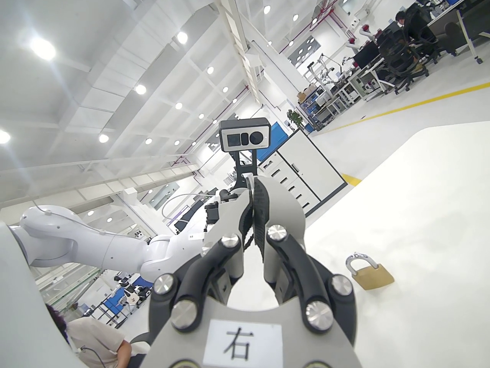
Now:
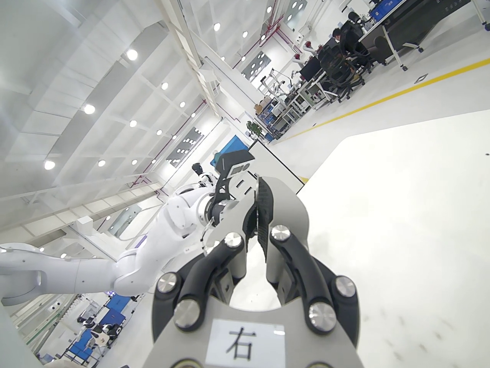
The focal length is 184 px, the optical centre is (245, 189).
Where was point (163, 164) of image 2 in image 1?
[202, 146]
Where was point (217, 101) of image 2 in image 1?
[259, 88]
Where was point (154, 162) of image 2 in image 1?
[194, 145]
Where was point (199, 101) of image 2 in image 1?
[242, 87]
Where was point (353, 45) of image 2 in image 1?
[419, 31]
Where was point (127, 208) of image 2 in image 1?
[167, 185]
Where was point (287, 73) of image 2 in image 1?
[338, 59]
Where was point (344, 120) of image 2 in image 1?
[401, 114]
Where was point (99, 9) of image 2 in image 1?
out of view
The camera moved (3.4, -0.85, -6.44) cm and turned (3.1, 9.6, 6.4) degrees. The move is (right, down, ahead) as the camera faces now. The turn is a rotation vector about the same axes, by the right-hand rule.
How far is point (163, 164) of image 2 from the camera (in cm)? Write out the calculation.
In image 1: (202, 146)
Lens distortion: small
Without the rotation = (202, 146) rotated by (-3.1, -9.6, -6.4) degrees = (164, 161)
Shift in y = 161 - 164 = -3 px, too small to triangulate
Depth by eye: about 589.7 cm
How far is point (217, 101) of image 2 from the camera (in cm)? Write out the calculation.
In image 1: (259, 88)
Lens distortion: small
Without the rotation = (259, 88) rotated by (-3.1, -9.6, -6.4) degrees = (218, 101)
Shift in x = 218 - 217 = 1 px, too small to triangulate
Depth by eye: about 599.3 cm
